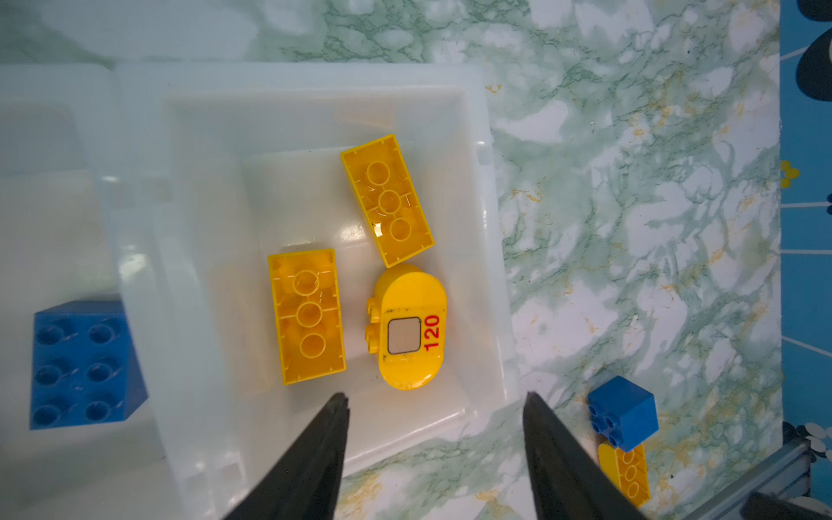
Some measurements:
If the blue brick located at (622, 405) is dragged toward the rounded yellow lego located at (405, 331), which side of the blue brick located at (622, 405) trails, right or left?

right

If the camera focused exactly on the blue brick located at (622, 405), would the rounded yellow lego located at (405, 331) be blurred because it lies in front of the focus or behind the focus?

in front of the focus

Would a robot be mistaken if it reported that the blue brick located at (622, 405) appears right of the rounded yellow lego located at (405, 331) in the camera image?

no

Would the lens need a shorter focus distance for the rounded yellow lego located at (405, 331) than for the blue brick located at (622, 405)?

yes

